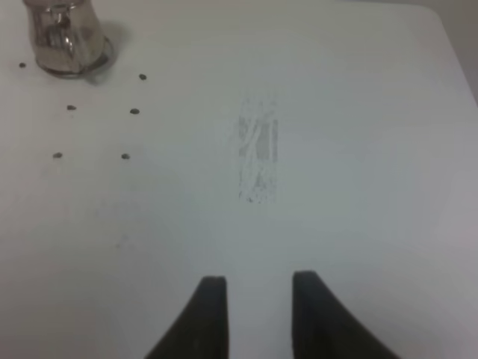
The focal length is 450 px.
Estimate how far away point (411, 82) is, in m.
0.578
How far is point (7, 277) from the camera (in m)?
0.392
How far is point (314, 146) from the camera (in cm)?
50.3
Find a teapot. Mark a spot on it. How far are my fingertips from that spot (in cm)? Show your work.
Where the fingertips would meet: pixel (250, 293), depth ~ 12.0 cm
Teapot: pixel (63, 38), depth ~ 49.9 cm
Forward = object depth - fingertip depth = 49.9 - 12.0 = 37.9 cm
Right of the fingertips ~ -19.5 cm
Down from the fingertips ~ -18.4 cm
Total distance = sqrt(forward**2 + right**2 + down**2) = sqrt(37.9**2 + (-19.5)**2 + (-18.4)**2) = 46.4 cm
